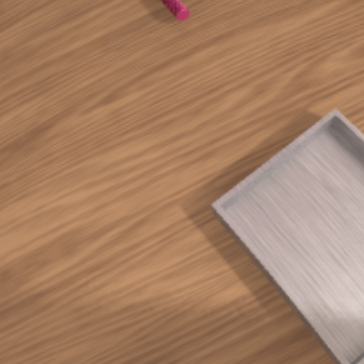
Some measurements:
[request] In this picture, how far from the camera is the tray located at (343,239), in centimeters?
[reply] The tray located at (343,239) sits about 32.4 centimeters away.
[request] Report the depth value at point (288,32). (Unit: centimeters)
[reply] That's 42.3 centimeters.
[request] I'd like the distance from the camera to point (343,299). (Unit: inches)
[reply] Point (343,299) sits about 12.0 inches away.
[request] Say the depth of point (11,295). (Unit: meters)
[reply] Depth: 0.340 meters.
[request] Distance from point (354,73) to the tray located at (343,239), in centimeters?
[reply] Approximately 17.4 centimeters.
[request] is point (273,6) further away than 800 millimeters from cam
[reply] no
